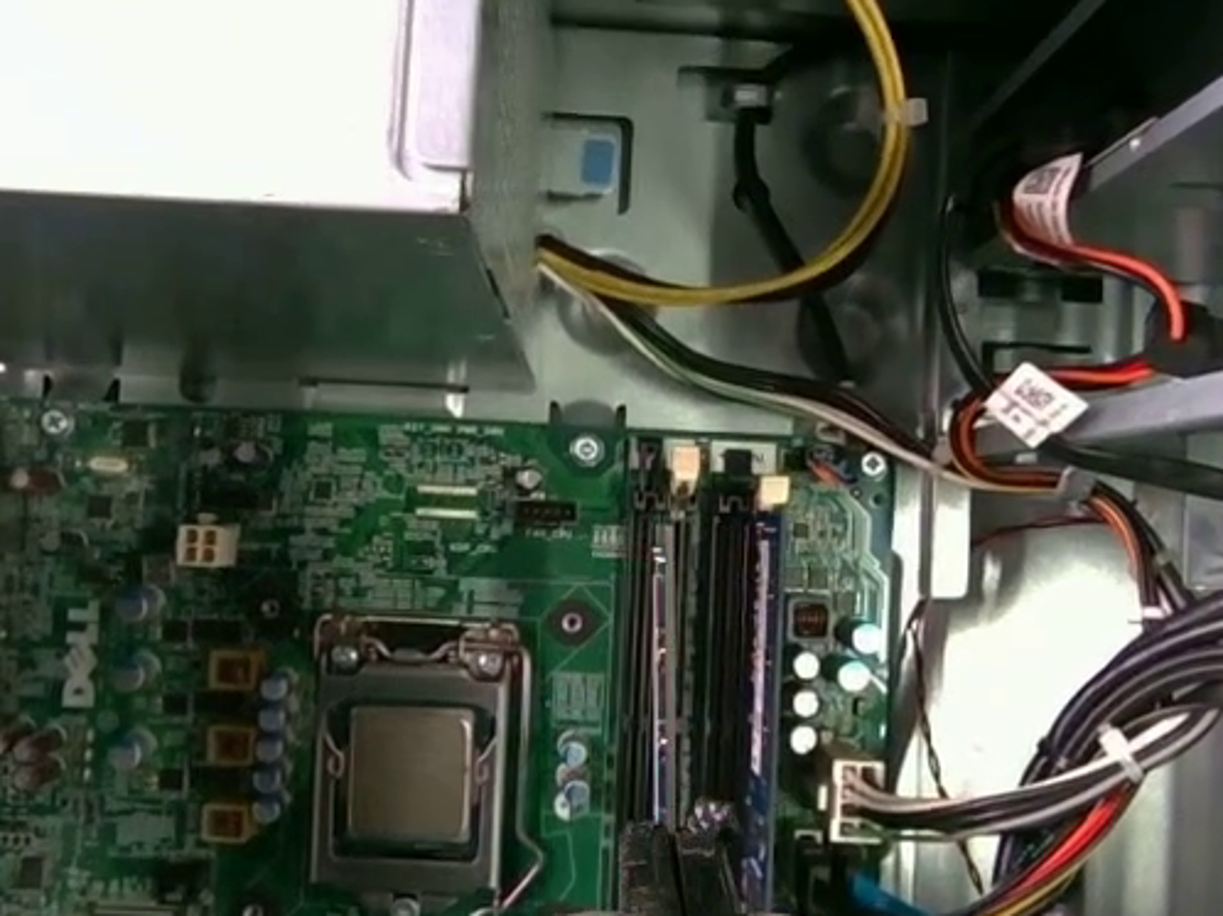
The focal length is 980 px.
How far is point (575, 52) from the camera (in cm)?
26.0
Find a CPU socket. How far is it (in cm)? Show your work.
Position in the image: (411, 691)
Opposite edges: (416, 896), (421, 621)
Apparent size = √((421 - 416)² + (896 - 621)²) = 275 px
Actual size ≈ 6.6 cm
Depth = focal length · actual size / apparent size = 980 · 6.6 / 275 = 23.5 cm
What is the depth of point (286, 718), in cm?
23.6
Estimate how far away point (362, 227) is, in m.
0.11
